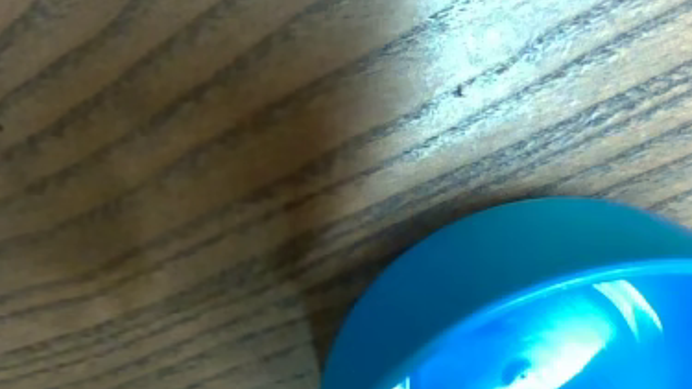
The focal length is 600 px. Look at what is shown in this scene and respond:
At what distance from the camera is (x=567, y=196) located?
10.7 cm

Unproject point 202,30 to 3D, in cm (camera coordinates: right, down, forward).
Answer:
(-2.4, -2.7, 10.3)

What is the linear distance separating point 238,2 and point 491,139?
0.049 m

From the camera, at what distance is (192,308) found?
0.380ft

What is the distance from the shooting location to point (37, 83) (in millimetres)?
105

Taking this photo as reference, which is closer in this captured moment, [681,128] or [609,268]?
[609,268]

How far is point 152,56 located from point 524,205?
69 millimetres

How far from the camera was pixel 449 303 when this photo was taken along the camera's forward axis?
0.072 meters

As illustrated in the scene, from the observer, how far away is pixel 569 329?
0.377 ft

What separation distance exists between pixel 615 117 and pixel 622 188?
0.013 m

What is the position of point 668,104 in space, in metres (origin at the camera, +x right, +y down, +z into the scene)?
(0.057, -0.016, 0.105)

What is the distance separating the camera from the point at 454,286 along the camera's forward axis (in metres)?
0.076

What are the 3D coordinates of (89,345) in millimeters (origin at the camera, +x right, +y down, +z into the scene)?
(-51, 30, 118)

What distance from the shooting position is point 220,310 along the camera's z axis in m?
0.116

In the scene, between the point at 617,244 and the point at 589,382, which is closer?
the point at 617,244

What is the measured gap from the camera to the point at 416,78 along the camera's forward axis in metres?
0.105

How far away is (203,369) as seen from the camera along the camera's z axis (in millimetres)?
119

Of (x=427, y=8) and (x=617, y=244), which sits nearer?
(x=617, y=244)

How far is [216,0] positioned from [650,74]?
7.5cm

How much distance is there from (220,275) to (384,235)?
0.032 metres
